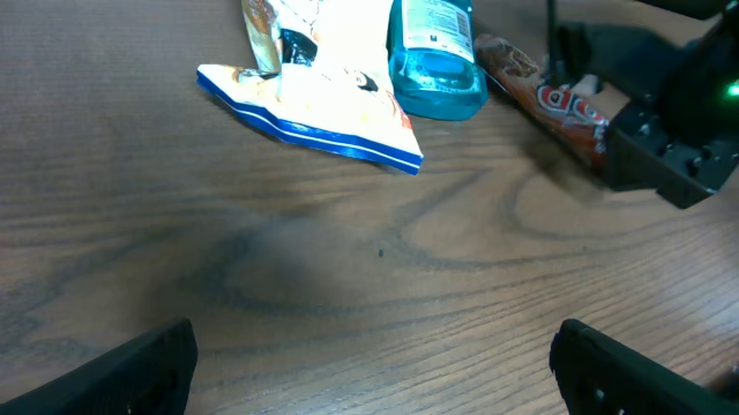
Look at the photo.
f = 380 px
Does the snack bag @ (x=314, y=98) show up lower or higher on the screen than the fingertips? Higher
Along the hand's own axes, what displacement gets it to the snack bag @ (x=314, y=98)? Left 1.3 inches, then up 1.3 inches, then forward 6.0 inches
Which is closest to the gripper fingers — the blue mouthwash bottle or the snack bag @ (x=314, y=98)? The snack bag
